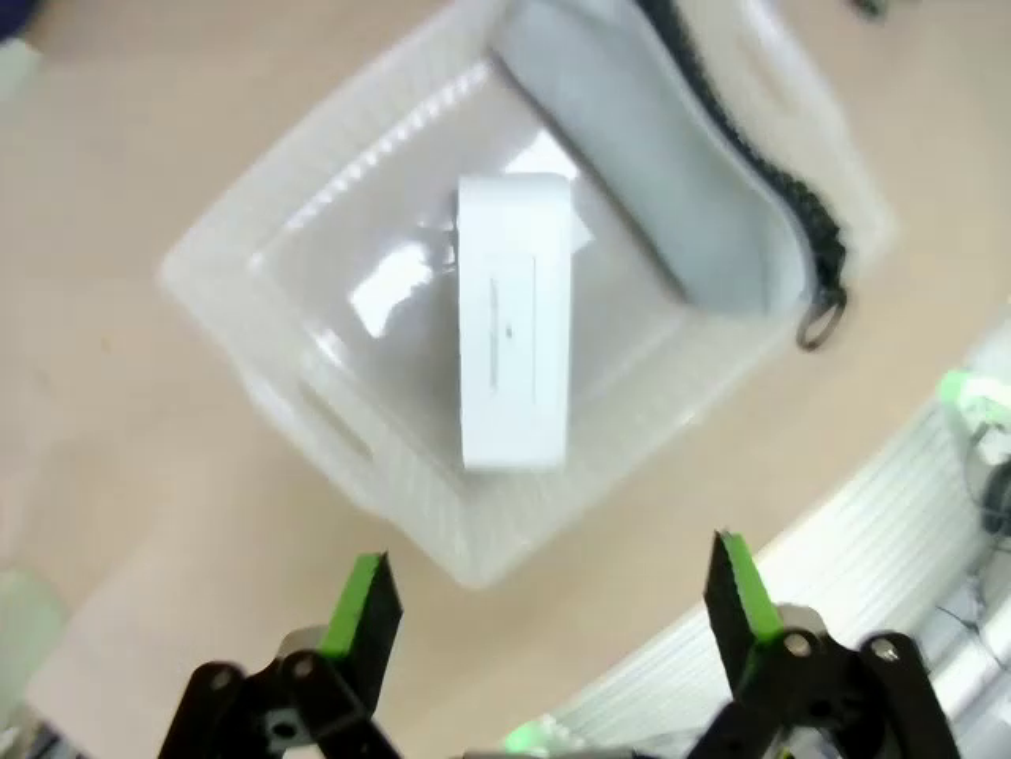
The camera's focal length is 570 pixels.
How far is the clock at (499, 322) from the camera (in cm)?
23.7
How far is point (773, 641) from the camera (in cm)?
9.6
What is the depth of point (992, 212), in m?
0.345
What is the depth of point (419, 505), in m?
0.286
